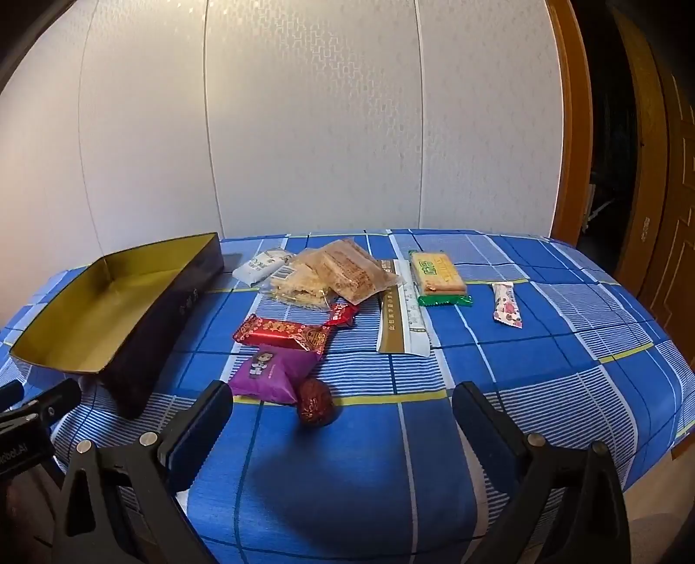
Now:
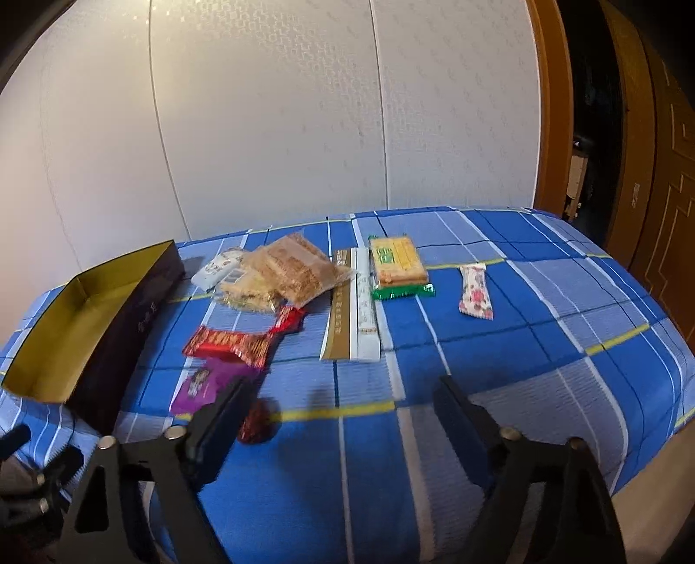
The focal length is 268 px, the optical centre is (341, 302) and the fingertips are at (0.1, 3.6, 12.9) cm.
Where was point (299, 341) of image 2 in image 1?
[351, 336]
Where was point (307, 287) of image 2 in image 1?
[362, 288]
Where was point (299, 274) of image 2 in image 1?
[355, 275]
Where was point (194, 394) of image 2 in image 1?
[258, 374]
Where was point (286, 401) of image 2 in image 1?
[346, 386]
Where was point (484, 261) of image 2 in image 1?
[511, 280]
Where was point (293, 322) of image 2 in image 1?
[349, 317]
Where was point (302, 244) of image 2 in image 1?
[355, 249]
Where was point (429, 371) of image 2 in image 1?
[473, 366]
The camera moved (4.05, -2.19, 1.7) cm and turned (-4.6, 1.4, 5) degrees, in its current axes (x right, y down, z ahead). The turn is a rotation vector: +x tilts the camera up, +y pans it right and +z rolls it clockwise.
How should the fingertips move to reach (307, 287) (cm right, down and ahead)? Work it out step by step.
Same point in image 1: (362, 288)
Lens distortion: small
Without the rotation = (362, 288) rotated by (4.6, -1.4, -5) degrees = (353, 265)
Disparity in x = 353 - 307 = 46 px
Pixels from centre = 353 - 341 = 12 px
Depth = (focal length * move right - pixels from centre * move ahead) / disparity = (268 * 4.05 - 12 * 1.7) / 46 = (1085.4 - 20.4) / 46 = 1065 / 46 = 23.2 cm
Right of the camera = (x - centre x) * depth / focal length = (307 - 341) * 23.2 / 268 = -2.9 cm
Down from the camera = (y - centre y) * depth / focal length = (287 - 302) * 23.2 / 268 = -1.3 cm
Offset = (right, down, depth) - fingertips = (-2.9, -1.3, 23.2) - (0.1, 3.6, 12.9) = (-3.0, -4.9, 10.3) cm
Is that point where the fingertips would close? no
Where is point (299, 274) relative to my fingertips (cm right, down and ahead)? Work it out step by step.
Same point in image 1: (355, 275)
Lens distortion: small
Without the rotation = (355, 275) rotated by (4.6, -1.4, -5) degrees = (345, 252)
Disparity in x = 345 - 299 = 46 px
Pixels from centre = 345 - 341 = 4 px
Depth = (focal length * move right - pixels from centre * move ahead) / disparity = (268 * 4.05 - 4 * 1.7) / 46 = (1085.4 - 6.8) / 46 = 1078.6 / 46 = 23.4 cm
Right of the camera = (x - centre x) * depth / focal length = (299 - 341) * 23.4 / 268 = -3.7 cm
Down from the camera = (y - centre y) * depth / focal length = (274 - 302) * 23.4 / 268 = -2.4 cm
Offset = (right, down, depth) - fingertips = (-3.7, -2.4, 23.4) - (0.1, 3.6, 12.9) = (-3.8, -6.0, 10.5) cm
Is that point where the fingertips would close? no
